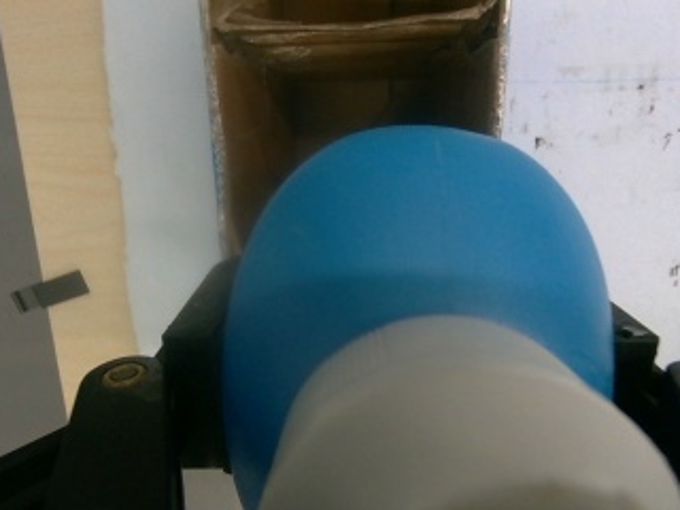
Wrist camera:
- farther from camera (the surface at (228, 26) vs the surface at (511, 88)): surface at (511, 88)
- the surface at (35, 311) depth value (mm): 402
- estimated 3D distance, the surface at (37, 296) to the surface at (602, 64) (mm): 466
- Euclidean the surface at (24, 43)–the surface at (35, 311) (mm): 219
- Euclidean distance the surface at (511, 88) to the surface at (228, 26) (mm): 220
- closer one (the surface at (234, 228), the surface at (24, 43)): surface at (234, 228)
